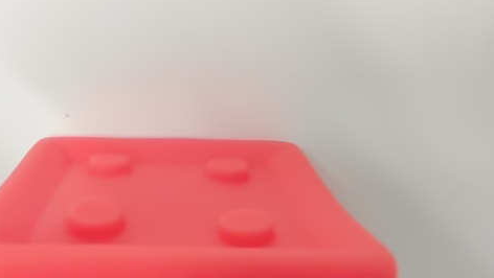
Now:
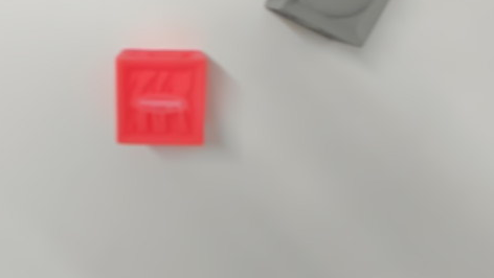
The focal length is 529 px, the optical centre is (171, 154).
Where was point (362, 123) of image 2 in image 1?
out of view
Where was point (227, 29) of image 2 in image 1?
[385, 74]
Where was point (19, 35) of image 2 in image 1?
out of view
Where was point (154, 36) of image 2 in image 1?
[145, 95]
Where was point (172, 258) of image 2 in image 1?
out of view
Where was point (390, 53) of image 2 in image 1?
out of view
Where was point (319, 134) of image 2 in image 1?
out of view
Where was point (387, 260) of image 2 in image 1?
out of view
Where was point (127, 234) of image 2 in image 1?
out of view
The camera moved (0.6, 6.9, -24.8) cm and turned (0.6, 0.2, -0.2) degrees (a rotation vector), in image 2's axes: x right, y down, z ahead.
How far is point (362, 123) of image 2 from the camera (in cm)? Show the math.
Match in image 1: out of view, so can't triangulate
Depth ≈ 37.5 cm
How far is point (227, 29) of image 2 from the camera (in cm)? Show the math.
Match in image 1: (385, 74)
Lens distortion: small
Corrected for the turn = (385, 74) rotated by (-0.6, -0.2, 0.2) degrees = (383, 81)
Shift in x = 383 - 227 = 156 px
Pixels from centre = 383 - 171 = 212 px
Depth = (focal length × move right - pixels from centre × move ahead) / shift = (529 × 0.6 - 212 × (-24.8)) / 156 = (317.4 - (-5257.6)) / 156 = 5575 / 156 = 35.7 cm
